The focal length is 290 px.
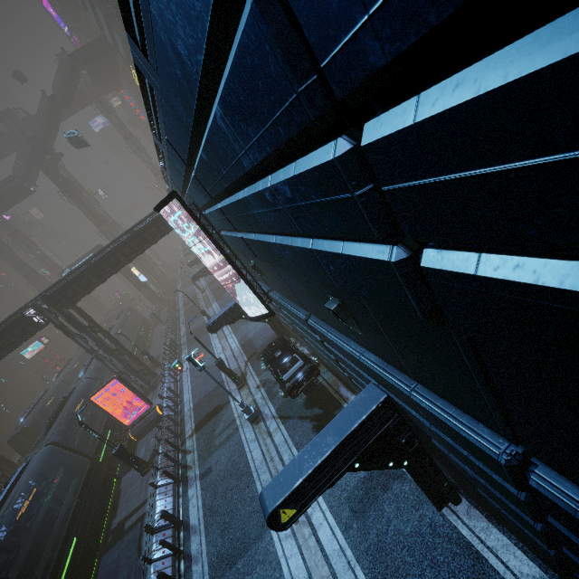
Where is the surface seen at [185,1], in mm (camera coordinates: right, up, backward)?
(-769, 2138, -2148)

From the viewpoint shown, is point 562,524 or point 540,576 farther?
point 540,576

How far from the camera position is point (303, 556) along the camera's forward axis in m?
9.40

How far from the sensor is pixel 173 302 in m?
49.2

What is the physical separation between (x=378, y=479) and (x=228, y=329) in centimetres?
2040

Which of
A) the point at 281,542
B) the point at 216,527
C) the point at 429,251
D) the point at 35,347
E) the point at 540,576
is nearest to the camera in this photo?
the point at 429,251

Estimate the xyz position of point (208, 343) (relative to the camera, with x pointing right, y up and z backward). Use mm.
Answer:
(-7910, -5259, -28281)

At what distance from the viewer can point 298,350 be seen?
15.6 metres

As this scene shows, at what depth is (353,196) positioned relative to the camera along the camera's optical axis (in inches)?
84.7

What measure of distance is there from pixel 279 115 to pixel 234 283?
110 feet

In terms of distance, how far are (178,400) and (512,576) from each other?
21224 millimetres

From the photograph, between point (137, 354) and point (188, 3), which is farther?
point (137, 354)

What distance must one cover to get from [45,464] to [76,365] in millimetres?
22488

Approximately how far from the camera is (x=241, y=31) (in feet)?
6.24

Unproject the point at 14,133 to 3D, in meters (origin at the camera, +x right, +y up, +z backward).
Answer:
(-55.13, 31.23, -57.94)

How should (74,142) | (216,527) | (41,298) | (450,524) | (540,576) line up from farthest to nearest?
(74,142)
(41,298)
(216,527)
(450,524)
(540,576)

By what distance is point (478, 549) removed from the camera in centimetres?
727

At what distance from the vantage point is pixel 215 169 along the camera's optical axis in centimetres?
491

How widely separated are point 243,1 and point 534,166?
212cm

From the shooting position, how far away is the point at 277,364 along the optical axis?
590 inches

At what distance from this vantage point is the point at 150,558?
1155 centimetres

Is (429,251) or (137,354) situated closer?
(429,251)

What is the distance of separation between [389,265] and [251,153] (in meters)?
1.92
